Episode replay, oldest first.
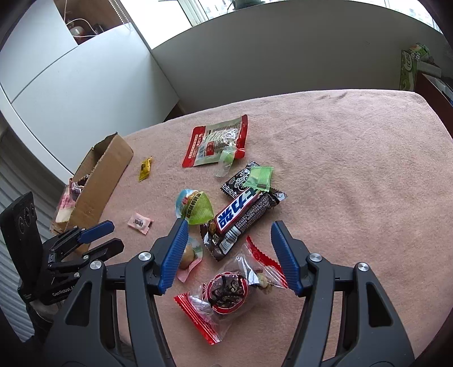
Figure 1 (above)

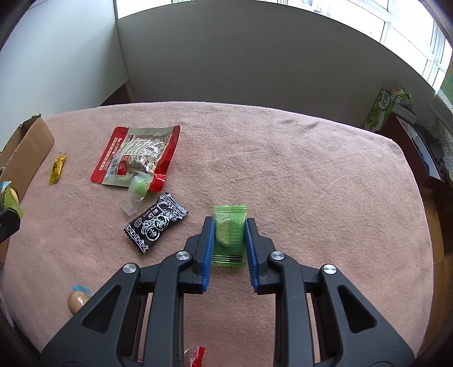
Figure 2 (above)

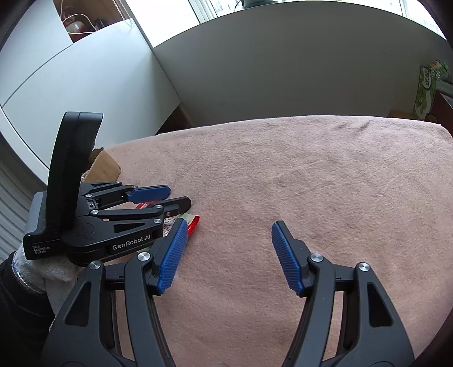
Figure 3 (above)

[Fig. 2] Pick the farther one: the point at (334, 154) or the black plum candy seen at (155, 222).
the point at (334, 154)
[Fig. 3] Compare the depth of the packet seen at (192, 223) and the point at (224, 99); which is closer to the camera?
the packet seen at (192, 223)
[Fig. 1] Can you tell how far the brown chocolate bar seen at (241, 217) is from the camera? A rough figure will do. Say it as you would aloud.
fifteen centimetres
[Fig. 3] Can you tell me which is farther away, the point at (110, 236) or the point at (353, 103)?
the point at (353, 103)
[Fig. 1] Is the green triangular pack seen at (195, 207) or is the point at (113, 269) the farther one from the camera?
the green triangular pack seen at (195, 207)
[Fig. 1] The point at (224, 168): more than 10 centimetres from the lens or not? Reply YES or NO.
YES
